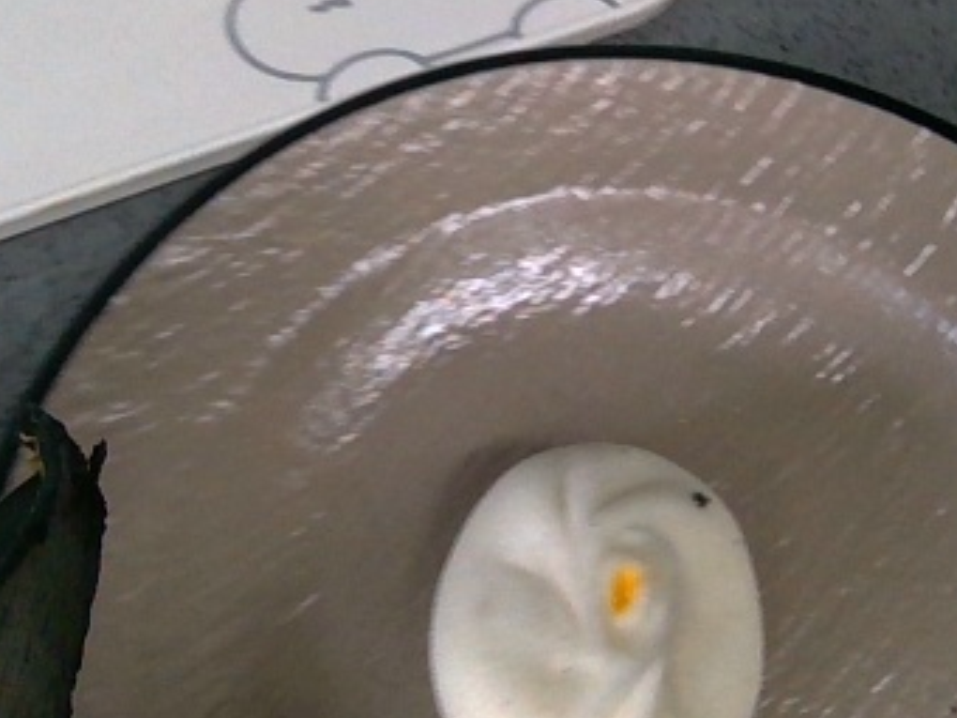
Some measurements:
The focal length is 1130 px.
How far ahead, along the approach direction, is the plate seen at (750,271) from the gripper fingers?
111 mm

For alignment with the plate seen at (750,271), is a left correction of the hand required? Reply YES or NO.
NO

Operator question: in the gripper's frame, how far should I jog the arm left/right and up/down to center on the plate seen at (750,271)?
right by 49 mm, down by 42 mm

